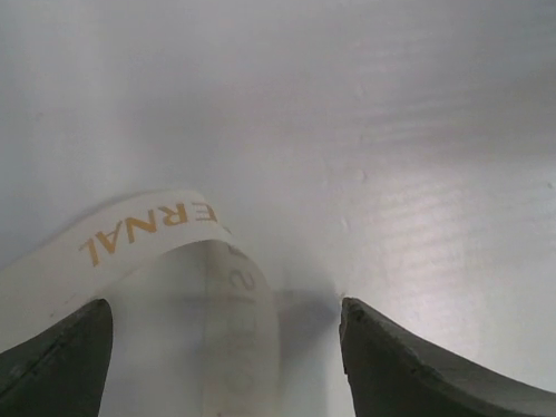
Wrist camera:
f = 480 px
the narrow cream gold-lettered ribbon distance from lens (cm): 14.7
